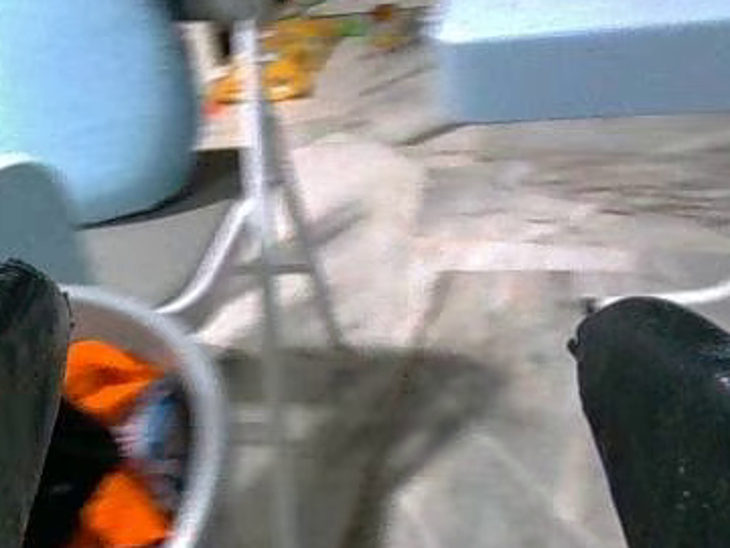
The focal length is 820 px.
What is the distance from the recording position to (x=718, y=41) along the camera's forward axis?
0.353 metres

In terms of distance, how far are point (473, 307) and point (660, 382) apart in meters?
1.231

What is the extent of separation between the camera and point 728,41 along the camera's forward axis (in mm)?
353

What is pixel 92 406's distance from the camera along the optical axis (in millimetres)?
463

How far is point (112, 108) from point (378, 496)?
0.580 metres

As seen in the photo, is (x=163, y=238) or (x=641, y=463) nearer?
(x=641, y=463)

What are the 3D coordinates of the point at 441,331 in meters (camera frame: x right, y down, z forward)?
(0.112, 0.090, 1.277)

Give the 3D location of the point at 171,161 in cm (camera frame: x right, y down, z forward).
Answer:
(-21.5, -12.4, 89.4)

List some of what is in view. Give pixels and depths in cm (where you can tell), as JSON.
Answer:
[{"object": "pale blue cushion", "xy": [29, 35], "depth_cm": 87.6}, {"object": "white basket", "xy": [191, 482]}, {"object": "marbled floor", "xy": [465, 360]}]

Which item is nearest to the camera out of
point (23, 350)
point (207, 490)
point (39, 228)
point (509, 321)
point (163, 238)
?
point (23, 350)

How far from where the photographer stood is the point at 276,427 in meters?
0.948

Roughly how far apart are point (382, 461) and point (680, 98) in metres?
0.807

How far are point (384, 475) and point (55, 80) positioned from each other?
0.637 m

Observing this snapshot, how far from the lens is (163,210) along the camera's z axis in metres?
0.911

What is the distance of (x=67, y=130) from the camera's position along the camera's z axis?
0.885 meters

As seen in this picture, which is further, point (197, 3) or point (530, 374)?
point (530, 374)

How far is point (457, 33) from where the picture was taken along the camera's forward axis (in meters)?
0.379

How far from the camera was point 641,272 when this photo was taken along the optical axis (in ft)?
4.329
